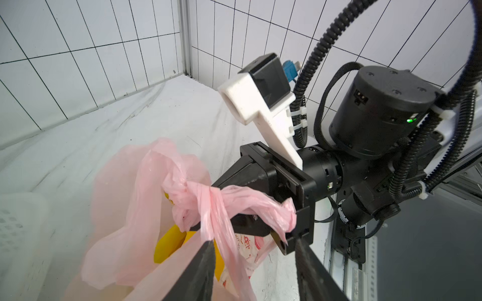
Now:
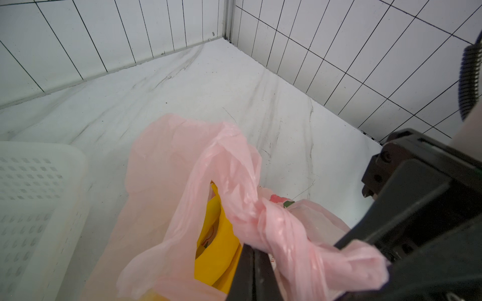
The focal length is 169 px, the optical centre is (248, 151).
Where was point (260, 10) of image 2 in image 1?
[214, 48]
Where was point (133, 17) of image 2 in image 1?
[92, 67]
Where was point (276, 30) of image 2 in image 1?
[230, 63]
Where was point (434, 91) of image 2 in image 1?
hidden
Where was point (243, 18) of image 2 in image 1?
[200, 56]
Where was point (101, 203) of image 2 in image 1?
[66, 246]
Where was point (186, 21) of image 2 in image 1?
[146, 65]
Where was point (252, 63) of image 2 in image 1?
[212, 93]
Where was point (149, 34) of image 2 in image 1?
[110, 80]
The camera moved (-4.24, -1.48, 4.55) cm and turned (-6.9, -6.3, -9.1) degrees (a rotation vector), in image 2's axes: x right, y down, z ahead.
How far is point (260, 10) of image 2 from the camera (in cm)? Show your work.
In image 1: (214, 48)
Lens distortion: small, but non-square pixels can throw off triangulation
Estimated depth ≈ 58.8 cm
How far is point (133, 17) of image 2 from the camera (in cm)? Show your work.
In image 1: (92, 67)
Lens distortion: small, but non-square pixels can throw off triangulation
Estimated depth ≈ 43.0 cm
